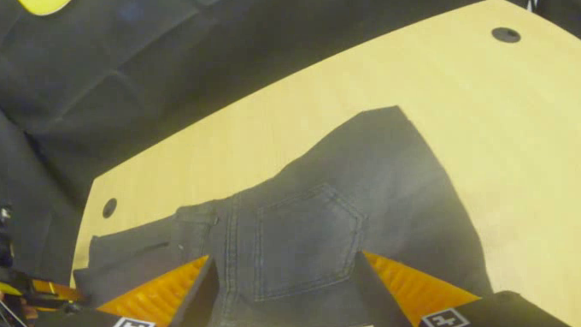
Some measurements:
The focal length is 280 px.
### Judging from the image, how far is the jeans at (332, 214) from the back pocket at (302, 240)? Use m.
Measured point to point, the jeans at (332, 214) and the back pocket at (302, 240) are 0.038 m apart.

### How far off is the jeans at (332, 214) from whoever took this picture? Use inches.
The jeans at (332, 214) sits 9.5 in from the camera.

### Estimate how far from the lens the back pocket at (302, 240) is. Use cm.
The back pocket at (302, 240) sits 24.2 cm from the camera.

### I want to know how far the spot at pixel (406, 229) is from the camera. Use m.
From where the picture was taken, the spot at pixel (406, 229) is about 0.205 m away.

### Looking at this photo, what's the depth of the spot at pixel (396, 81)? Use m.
The distance from the camera to the spot at pixel (396, 81) is 0.382 m.

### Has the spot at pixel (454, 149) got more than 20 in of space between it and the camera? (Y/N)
N

